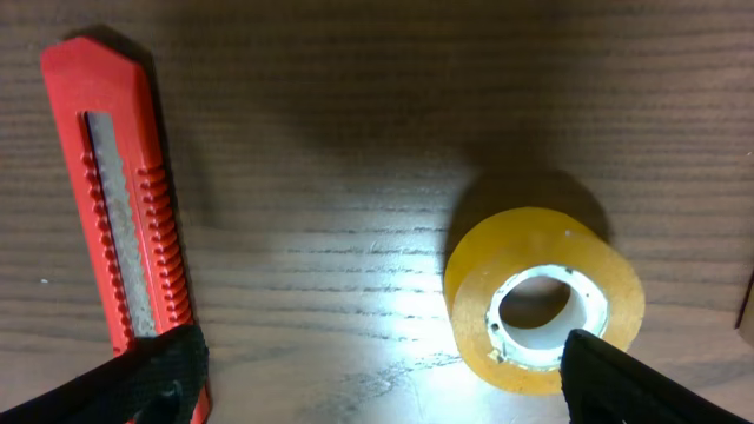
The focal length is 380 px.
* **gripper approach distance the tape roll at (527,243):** 0.6 in
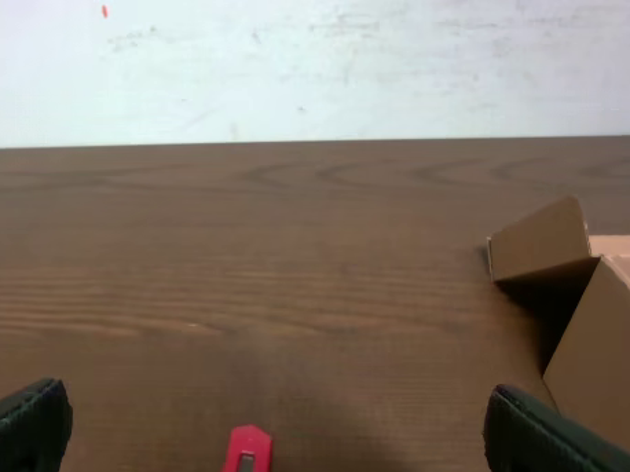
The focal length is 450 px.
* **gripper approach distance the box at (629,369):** 3.8 in
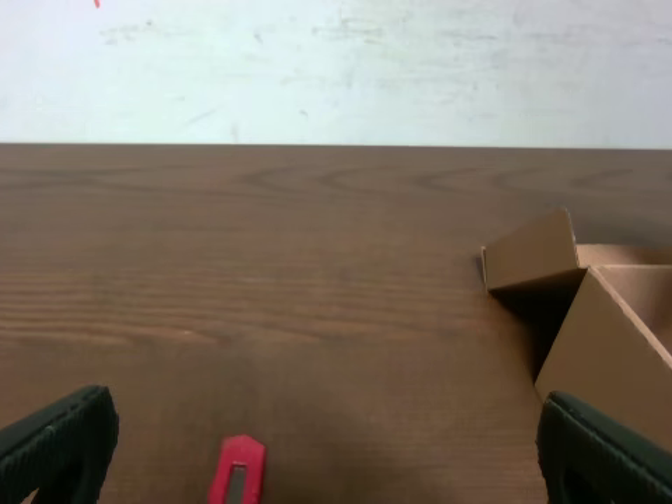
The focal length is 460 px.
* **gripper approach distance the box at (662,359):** 3.3 in
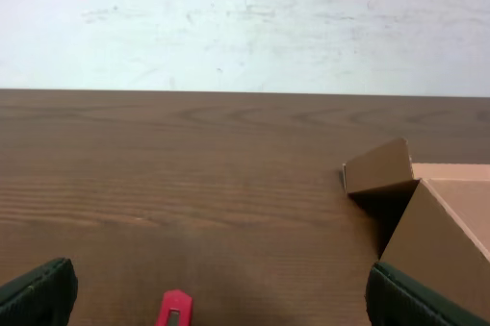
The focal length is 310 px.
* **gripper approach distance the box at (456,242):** 3.5 in
